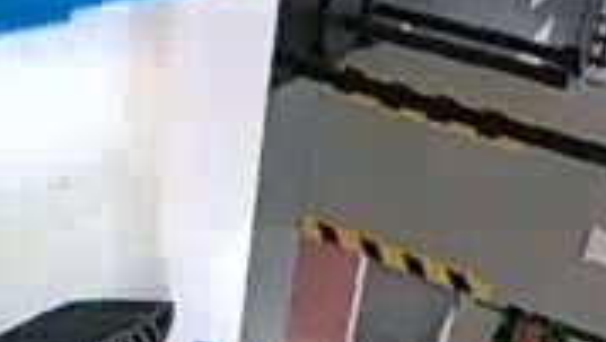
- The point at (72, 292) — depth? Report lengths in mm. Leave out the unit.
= 579
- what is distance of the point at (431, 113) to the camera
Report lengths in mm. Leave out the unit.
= 1796
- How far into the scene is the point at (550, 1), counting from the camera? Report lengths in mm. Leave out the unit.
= 7464
